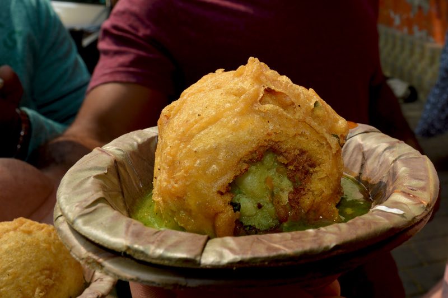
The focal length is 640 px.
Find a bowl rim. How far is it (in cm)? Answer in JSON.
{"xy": [264, 250], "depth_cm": 20.2}
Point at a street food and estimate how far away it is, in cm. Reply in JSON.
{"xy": [247, 155], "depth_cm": 23.2}
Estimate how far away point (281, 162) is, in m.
0.24
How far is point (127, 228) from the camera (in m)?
0.21
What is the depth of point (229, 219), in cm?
23.1
